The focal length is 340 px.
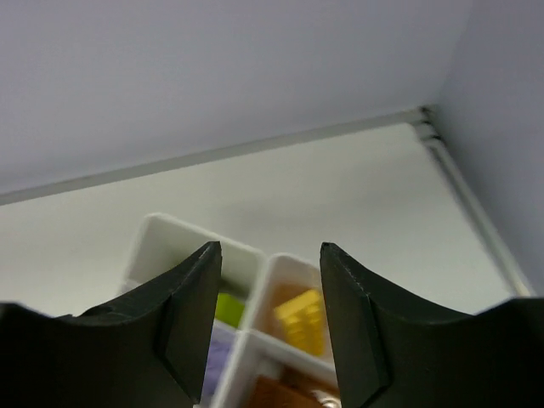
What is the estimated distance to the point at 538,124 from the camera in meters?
0.311

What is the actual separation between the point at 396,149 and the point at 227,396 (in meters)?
0.335

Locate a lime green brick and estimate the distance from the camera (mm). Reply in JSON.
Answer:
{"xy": [228, 308], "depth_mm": 270}

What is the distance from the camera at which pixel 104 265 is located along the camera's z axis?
14.36 inches

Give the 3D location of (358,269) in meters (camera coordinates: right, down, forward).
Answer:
(0.029, 0.021, 0.107)

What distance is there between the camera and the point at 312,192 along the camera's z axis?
39.3 cm

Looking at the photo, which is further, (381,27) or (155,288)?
(381,27)

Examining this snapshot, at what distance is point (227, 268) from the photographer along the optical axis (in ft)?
0.852

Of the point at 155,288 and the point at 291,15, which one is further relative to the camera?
the point at 291,15

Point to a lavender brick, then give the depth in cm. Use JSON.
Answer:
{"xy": [213, 366], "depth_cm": 26.0}

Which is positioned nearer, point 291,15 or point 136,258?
point 136,258

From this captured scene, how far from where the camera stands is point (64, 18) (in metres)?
0.289

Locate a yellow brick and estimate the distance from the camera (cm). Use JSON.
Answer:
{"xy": [302, 319], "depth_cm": 22.8}

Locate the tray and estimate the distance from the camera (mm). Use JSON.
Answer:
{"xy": [171, 224], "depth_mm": 231}

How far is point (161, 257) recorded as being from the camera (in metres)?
0.272

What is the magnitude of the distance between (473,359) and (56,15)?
1.212 ft

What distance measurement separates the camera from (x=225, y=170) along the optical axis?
1.382 ft

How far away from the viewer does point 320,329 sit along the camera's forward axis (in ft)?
0.761

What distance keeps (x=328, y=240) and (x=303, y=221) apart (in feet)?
0.116

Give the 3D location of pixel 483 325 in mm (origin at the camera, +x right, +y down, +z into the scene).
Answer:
(25, 14, 39)

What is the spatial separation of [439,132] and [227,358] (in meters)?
0.391

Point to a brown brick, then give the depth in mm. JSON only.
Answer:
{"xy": [272, 395], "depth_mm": 267}
